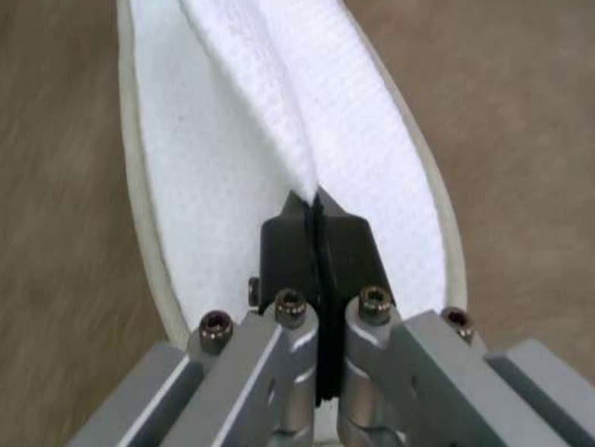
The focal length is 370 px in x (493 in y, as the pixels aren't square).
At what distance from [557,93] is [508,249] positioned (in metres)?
0.329

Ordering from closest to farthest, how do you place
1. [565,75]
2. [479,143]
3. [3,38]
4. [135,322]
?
[135,322]
[3,38]
[479,143]
[565,75]

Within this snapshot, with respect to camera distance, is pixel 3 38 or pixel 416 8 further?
pixel 416 8

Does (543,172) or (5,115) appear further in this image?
(543,172)

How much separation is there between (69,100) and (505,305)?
463 millimetres

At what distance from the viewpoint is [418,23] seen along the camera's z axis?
607 mm

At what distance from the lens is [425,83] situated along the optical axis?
53.1 centimetres

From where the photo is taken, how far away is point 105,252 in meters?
0.299

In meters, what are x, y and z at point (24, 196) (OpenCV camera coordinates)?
(-0.233, -0.017, 0.302)

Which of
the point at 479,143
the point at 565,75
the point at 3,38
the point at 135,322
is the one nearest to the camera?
the point at 135,322

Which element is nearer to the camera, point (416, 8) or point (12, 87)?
point (12, 87)

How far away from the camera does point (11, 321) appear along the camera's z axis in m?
0.256

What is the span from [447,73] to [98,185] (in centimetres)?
48.4

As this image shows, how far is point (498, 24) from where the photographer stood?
0.689m

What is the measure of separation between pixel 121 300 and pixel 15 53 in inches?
10.15

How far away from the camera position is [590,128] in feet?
1.949

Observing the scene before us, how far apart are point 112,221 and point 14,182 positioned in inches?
3.48

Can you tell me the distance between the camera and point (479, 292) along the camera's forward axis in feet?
1.248

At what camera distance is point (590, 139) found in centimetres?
57.8

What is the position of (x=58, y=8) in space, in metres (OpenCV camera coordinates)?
(-0.283, -0.190, 0.417)

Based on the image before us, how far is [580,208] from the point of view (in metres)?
0.488

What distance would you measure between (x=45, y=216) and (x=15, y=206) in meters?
0.025

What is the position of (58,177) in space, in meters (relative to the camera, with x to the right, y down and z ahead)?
(-0.214, -0.031, 0.319)
